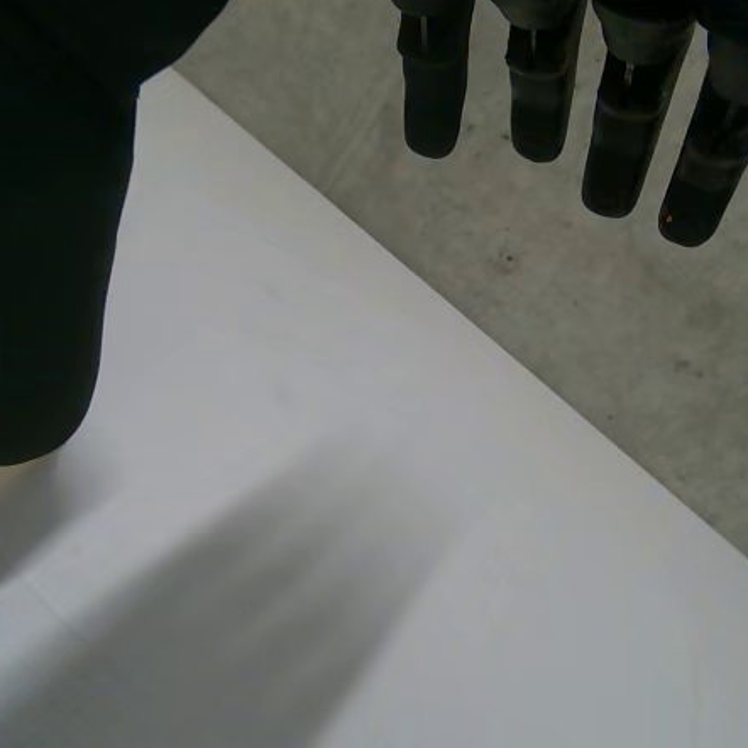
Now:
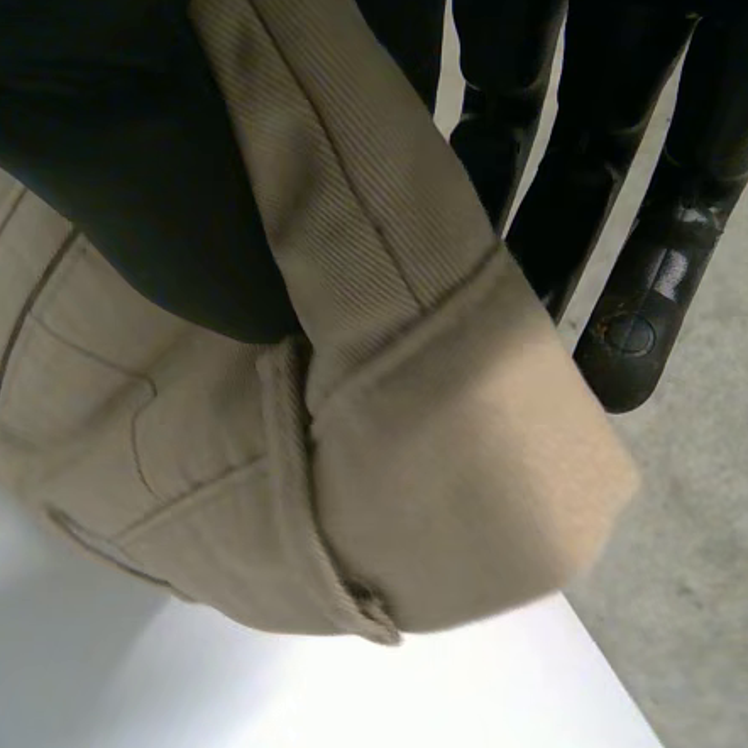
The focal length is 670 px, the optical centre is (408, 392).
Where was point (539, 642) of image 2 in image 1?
[551, 446]
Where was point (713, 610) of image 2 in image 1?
[713, 374]
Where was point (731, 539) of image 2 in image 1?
[713, 299]
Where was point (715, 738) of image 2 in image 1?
[744, 494]
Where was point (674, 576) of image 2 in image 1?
[668, 353]
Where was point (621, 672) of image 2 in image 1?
[643, 461]
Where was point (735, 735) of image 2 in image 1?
out of view
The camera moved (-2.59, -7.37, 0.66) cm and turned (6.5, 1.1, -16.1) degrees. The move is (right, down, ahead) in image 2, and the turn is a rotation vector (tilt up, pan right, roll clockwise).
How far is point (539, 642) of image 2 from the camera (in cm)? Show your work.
In image 1: (551, 446)
Lens distortion: small
Corrected for the turn = (551, 446) rotated by (-6.5, -1.1, 16.1) degrees = (509, 559)
Shift in y = 559 − 642 = -83 px
Pixels from centre = 559 − 392 = 167 px
Depth = (focal length × move down − pixels from centre × move ahead) ÷ shift = (670 × (-7.37) − 167 × 0.66) ÷ (-83) = (-4937.9 − 110.22) ÷ (-83) = -5048.12 ÷ (-83) = 60.8 cm
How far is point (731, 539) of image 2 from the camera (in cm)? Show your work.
In image 1: (713, 299)
Lens distortion: small
Corrected for the turn = (713, 299) rotated by (-6.5, -1.1, 16.1) degrees = (700, 460)
Shift in y = 460 − 539 = -79 px
Pixels from centre = 460 − 392 = 68 px
Depth = (focal length × move down − pixels from centre × move ahead) ÷ shift = (670 × (-7.37) − 68 × 0.66) ÷ (-79) = (-4937.9 − 44.88) ÷ (-79) = -4982.78 ÷ (-79) = 63.1 cm
